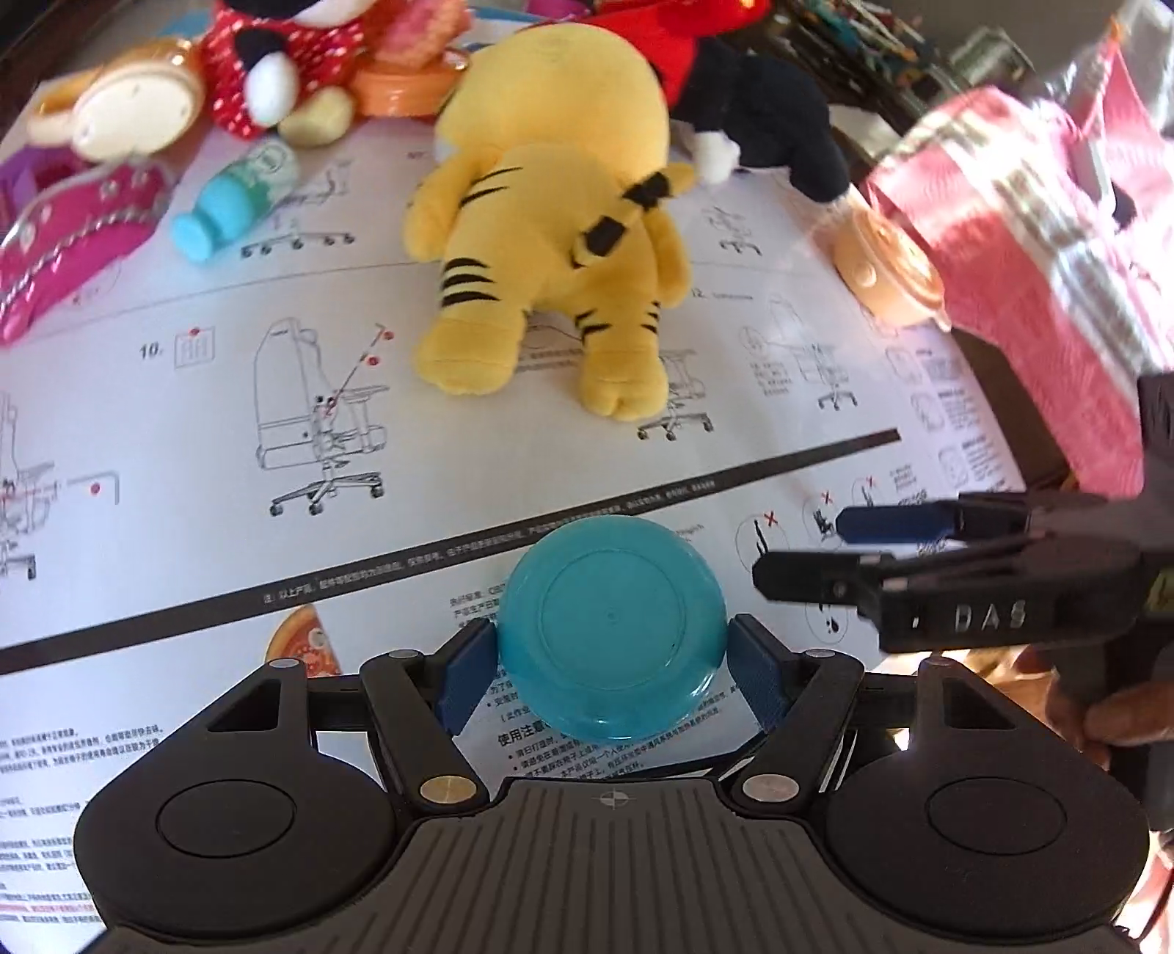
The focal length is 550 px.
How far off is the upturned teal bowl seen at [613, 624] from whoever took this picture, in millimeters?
About 137 millimeters.
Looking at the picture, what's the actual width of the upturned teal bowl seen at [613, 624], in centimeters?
It measures about 6.0 centimeters.
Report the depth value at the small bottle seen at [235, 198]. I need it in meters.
Maybe 0.156 meters.
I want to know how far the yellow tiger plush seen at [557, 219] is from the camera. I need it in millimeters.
I'd say 180 millimeters.
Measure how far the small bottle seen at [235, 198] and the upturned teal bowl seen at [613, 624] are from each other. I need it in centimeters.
My estimate is 21.5 centimeters.
